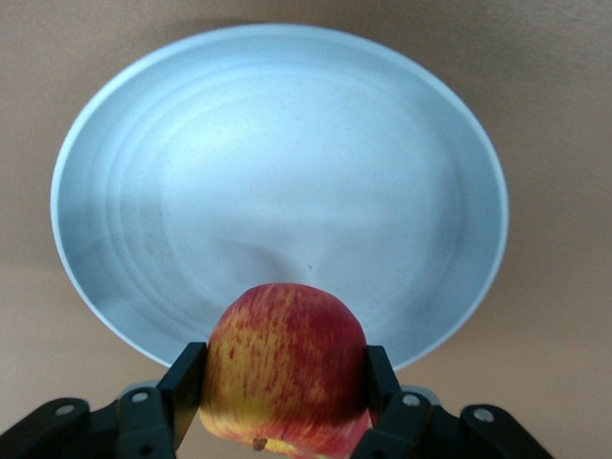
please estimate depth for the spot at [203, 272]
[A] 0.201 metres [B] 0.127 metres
A
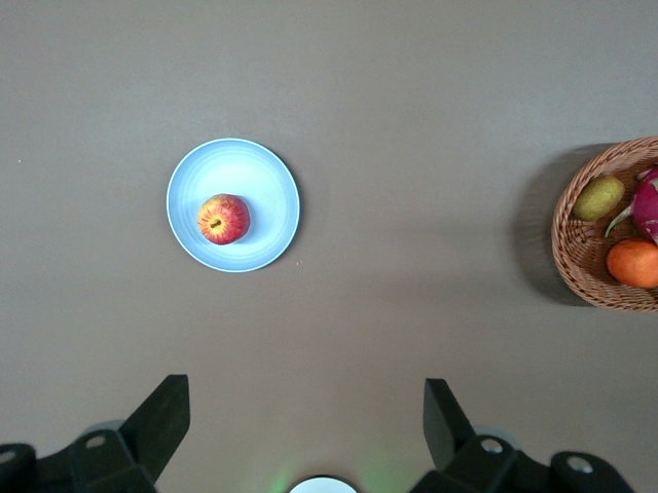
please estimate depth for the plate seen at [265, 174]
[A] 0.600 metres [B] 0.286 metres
A
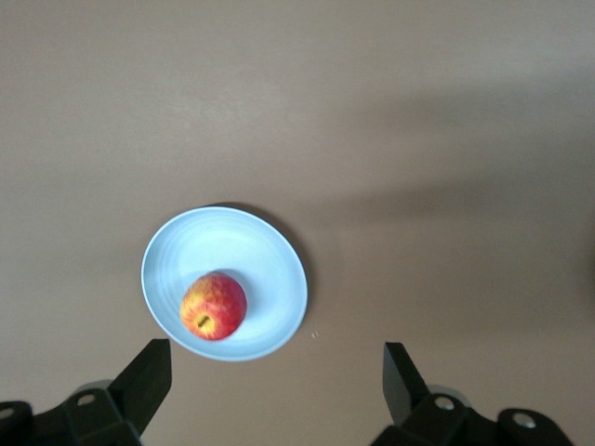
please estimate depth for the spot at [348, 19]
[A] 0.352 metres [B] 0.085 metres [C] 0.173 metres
A
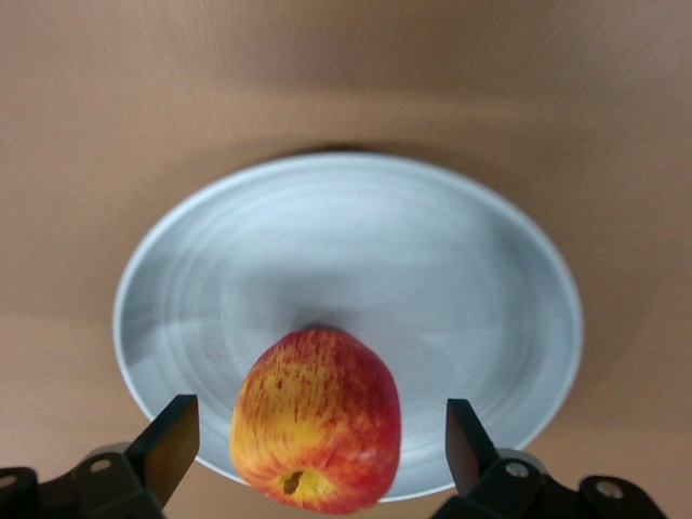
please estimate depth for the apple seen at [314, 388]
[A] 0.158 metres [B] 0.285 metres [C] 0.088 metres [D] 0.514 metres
A
